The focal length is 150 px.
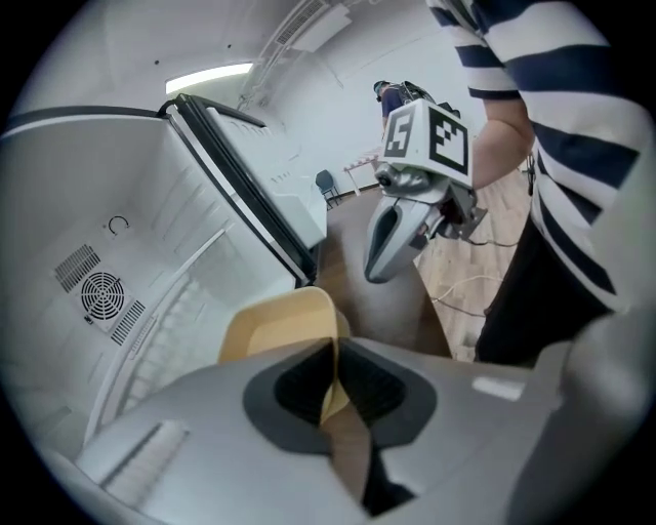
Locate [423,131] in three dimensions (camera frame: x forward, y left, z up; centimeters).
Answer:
(9.3, -7.6, 10.6)

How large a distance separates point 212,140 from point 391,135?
0.282 m

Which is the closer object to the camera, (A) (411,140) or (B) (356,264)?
(A) (411,140)

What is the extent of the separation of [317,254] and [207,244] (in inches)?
10.05

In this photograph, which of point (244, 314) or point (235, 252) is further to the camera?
point (235, 252)

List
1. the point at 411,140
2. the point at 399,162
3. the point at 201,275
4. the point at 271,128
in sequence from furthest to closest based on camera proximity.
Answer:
the point at 271,128 → the point at 201,275 → the point at 399,162 → the point at 411,140

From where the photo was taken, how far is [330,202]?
366.9cm

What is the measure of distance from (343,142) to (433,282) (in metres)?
3.232

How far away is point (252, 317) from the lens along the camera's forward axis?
0.172 metres

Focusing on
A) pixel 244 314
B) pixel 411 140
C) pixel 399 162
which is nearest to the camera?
pixel 411 140

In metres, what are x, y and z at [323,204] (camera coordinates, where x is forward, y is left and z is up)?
(0.579, 0.028, 0.221)

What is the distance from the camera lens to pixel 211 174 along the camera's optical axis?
215 millimetres

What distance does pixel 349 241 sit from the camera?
44.7cm

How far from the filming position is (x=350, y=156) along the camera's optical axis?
9.670ft

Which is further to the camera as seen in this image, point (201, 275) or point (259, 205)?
point (201, 275)

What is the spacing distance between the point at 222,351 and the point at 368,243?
233 millimetres

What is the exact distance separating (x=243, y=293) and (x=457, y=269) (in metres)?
1.336

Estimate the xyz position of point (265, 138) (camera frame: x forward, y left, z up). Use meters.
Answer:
(0.418, 0.218, 0.412)

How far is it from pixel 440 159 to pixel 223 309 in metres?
0.493

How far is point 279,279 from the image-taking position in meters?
0.339

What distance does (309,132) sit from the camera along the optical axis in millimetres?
2860

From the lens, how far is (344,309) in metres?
0.279

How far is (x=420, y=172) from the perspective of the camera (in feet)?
0.399
